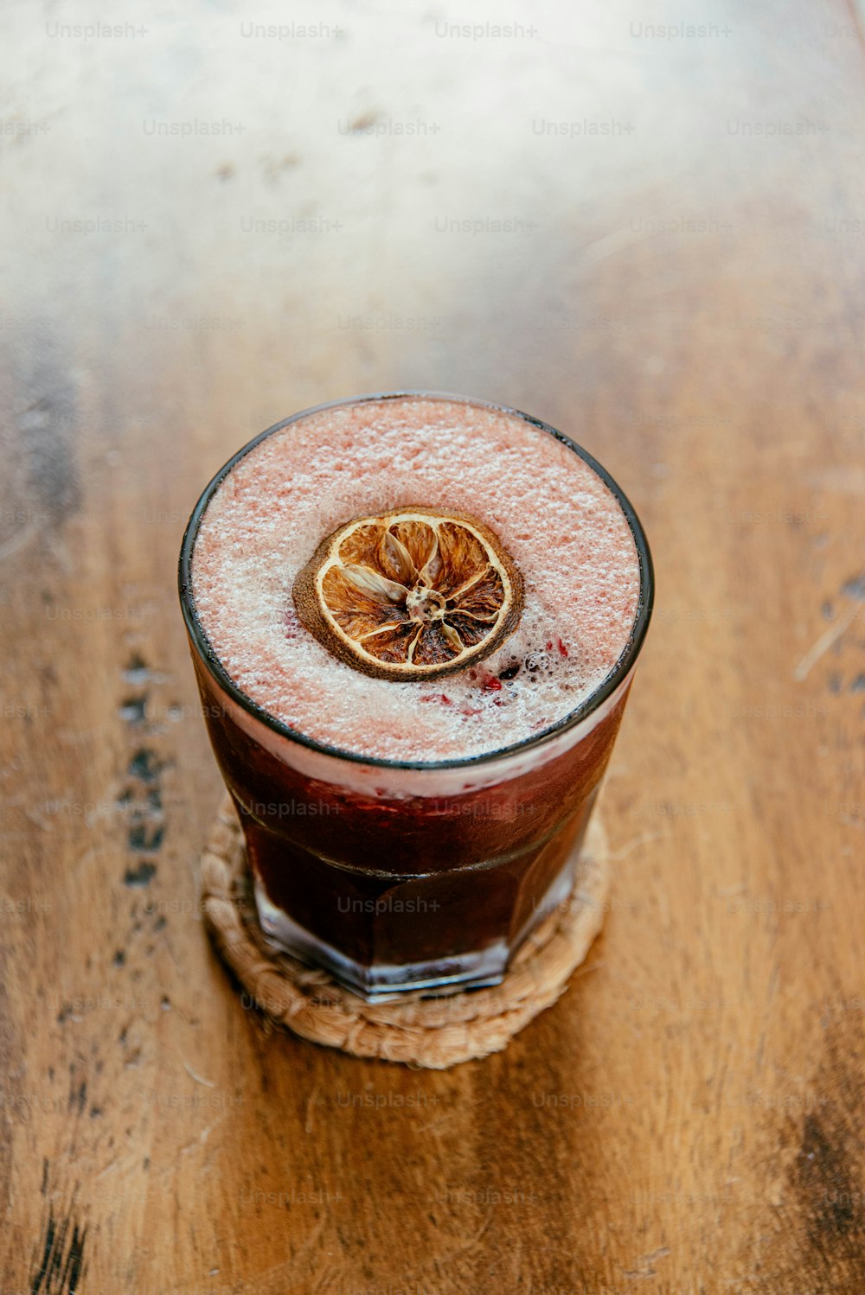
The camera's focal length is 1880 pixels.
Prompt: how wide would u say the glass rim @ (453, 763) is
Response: That'd be about 8.9 cm.

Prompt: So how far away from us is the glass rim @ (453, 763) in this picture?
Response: Maybe 34.0 cm.

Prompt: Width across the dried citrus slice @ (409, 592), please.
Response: Looks like 4.5 cm.

